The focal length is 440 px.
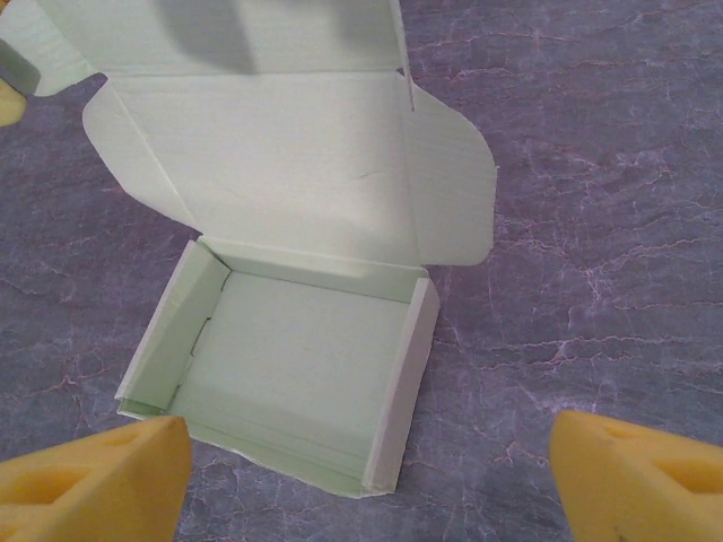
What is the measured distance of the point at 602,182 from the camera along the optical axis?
0.858ft

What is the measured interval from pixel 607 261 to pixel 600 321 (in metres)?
0.04

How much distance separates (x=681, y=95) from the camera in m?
0.27

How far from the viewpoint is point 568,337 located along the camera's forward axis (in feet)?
0.75

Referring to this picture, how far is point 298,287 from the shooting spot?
0.927ft

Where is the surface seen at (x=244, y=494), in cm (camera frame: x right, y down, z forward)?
(-6.5, 12.1, 23.4)

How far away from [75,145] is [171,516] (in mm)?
450

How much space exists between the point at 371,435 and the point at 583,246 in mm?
156

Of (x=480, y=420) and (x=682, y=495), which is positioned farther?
(x=480, y=420)

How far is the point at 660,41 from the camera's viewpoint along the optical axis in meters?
0.30

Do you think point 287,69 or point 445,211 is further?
point 445,211

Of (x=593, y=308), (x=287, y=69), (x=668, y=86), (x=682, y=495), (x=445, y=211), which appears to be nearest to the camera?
(x=682, y=495)

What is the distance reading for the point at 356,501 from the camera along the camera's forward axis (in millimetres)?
219

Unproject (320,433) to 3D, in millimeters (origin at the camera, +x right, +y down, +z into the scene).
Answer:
(-25, 89, 237)

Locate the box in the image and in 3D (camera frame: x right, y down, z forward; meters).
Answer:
(294, 350), at (-0.043, 0.050, 0.263)

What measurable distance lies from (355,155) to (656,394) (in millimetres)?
178

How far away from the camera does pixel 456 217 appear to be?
0.593 ft

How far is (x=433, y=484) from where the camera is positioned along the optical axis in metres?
0.21
